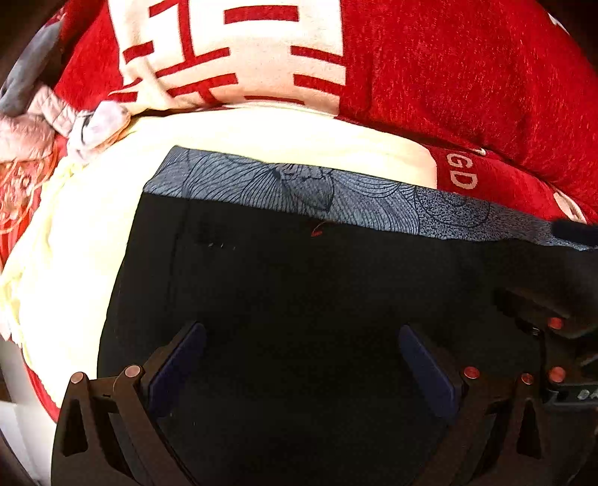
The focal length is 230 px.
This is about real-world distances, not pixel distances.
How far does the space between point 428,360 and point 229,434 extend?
0.104 m

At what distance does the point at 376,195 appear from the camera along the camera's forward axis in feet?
0.511

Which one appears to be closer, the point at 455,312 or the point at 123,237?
the point at 455,312

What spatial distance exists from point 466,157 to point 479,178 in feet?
0.102

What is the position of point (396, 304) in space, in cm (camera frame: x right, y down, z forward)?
(5.6, 3.5, 12.1)

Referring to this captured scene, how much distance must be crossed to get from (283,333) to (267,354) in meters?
0.014

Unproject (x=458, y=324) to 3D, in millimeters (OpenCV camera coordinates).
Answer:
(98, 49, 110)

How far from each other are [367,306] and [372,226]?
53 millimetres

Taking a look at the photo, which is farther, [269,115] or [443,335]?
[269,115]

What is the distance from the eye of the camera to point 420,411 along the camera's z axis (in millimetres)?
88

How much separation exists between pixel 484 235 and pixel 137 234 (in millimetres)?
254

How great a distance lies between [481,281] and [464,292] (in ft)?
0.063

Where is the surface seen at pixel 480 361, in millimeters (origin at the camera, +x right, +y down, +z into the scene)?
(112, 71, 96)

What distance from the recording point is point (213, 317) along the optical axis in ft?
0.374

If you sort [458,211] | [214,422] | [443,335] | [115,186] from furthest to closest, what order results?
1. [115,186]
2. [458,211]
3. [443,335]
4. [214,422]

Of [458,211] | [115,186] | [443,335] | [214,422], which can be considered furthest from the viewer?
[115,186]

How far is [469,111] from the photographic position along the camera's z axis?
162 mm

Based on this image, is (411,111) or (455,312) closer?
(455,312)

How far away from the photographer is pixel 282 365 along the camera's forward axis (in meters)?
0.105

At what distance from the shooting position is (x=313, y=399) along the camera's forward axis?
0.097m

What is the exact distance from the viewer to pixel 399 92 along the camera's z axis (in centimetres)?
17.9

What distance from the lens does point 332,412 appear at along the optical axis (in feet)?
0.307

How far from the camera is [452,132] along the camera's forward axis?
0.190 m
